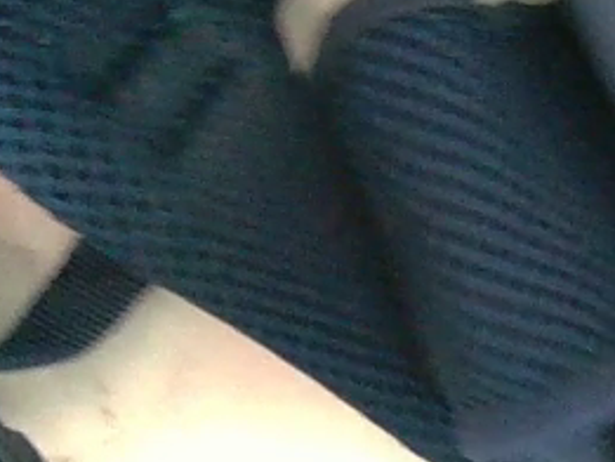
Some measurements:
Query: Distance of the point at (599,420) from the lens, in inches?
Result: 5.0
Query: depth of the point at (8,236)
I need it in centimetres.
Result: 17.5
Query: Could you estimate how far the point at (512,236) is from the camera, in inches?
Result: 5.2
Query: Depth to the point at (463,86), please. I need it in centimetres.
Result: 13.6
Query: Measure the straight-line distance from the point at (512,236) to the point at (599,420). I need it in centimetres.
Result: 2.9
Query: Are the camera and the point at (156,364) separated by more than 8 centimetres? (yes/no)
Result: Yes.
